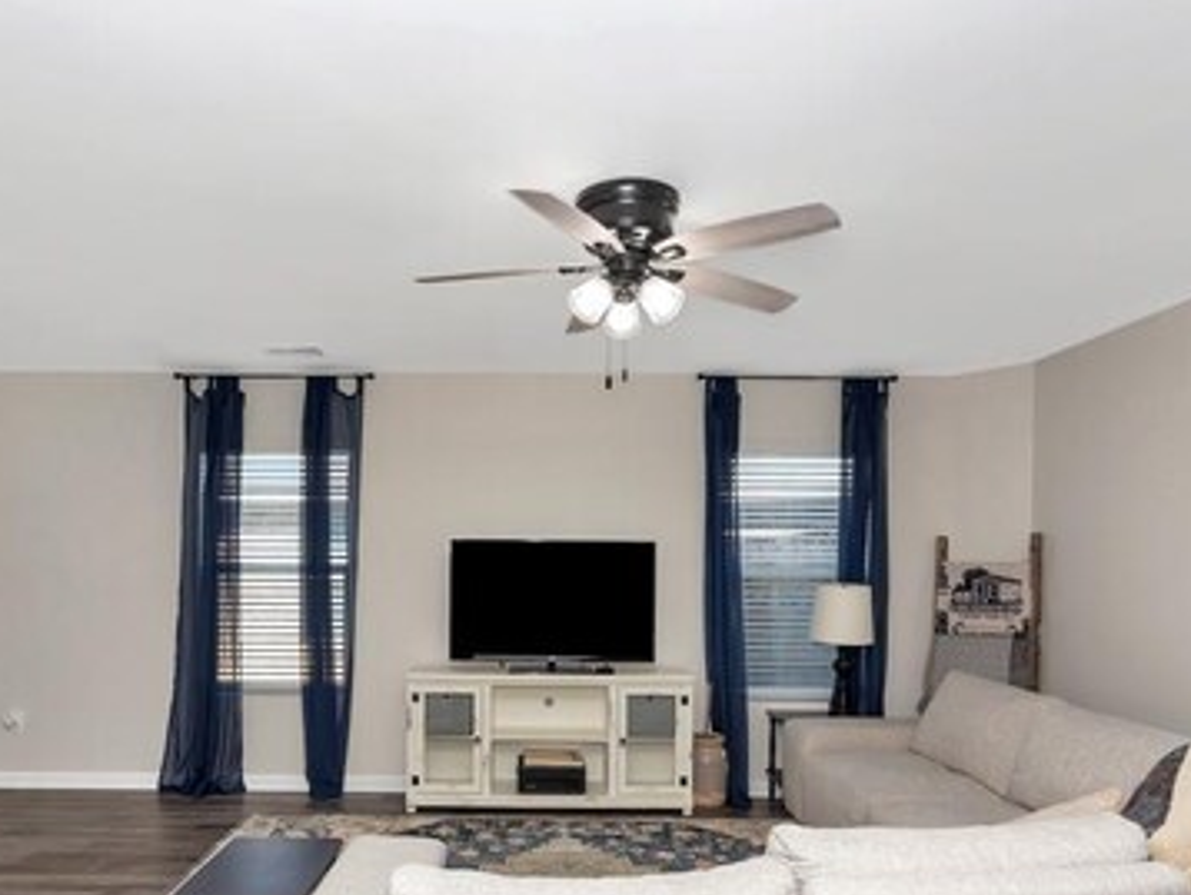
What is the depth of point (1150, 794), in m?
2.430
